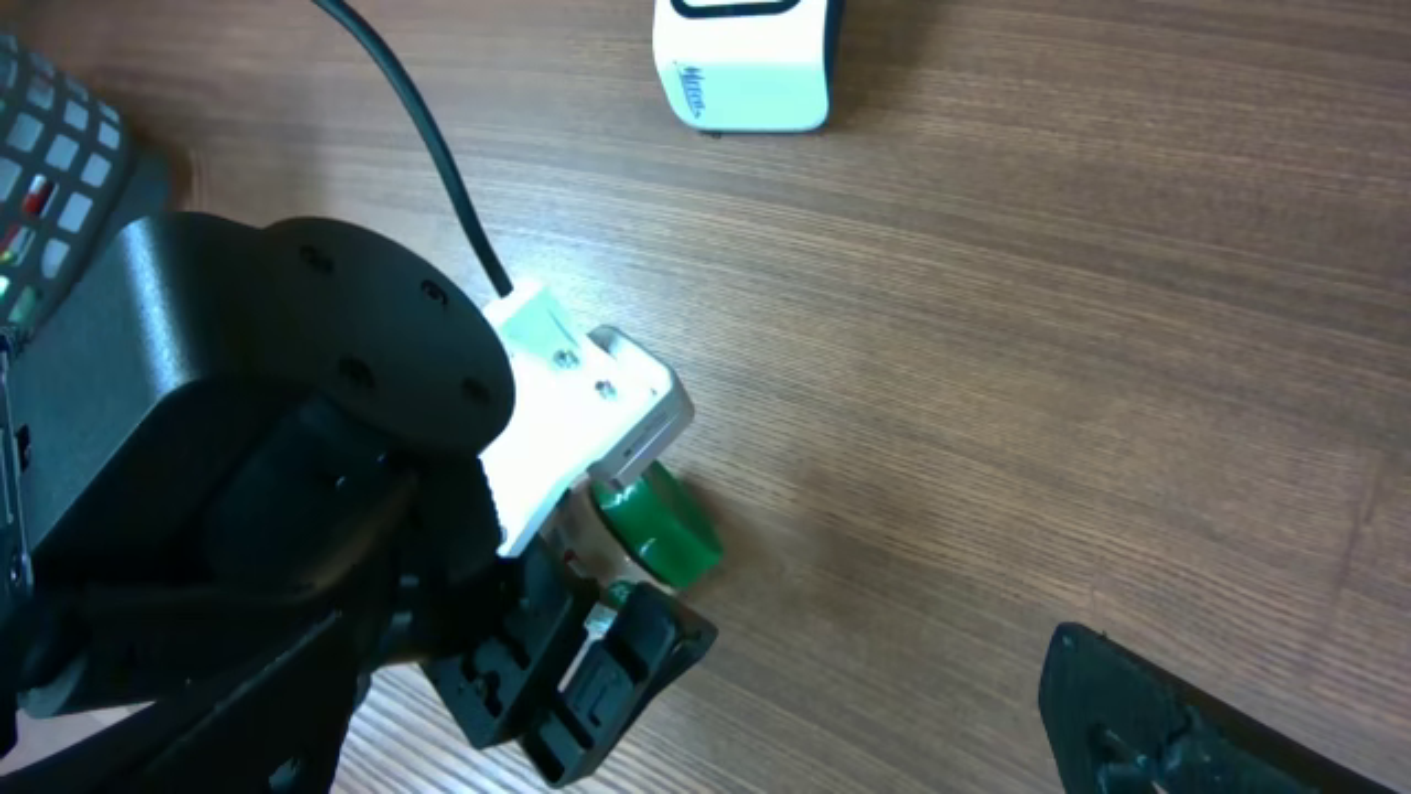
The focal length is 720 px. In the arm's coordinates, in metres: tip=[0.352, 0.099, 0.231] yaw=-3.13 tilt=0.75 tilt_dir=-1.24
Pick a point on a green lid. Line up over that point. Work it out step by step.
Green lid: pixel (653, 517)
Spot straight below the gripper: (853, 617)
Error right in the picture ≈ -0.077 m
Error up in the picture ≈ 0.041 m
Picture right, in the arm's axes = (cos(yaw), sin(yaw)) = (cos(-3.13), sin(-3.13)) = (-1.000, -0.012)
Picture up, in the arm's axes = (-sin(yaw), cos(yaw)) = (0.012, -1.000)
Move = error right · picture right + error up · picture up = -0.077 · (-1.000, -0.012) + 0.041 · (0.012, -1.000) = (0.077, -0.040) m
Goal = tip + move = (0.352, 0.099) + (0.077, -0.040) = (0.429, 0.059) m
Length of the move = √(0.077² + (-0.040)²) = 0.087 m
Lined up to begin with (within 0.02 m)? 0.087 ≥ 0.02, so no
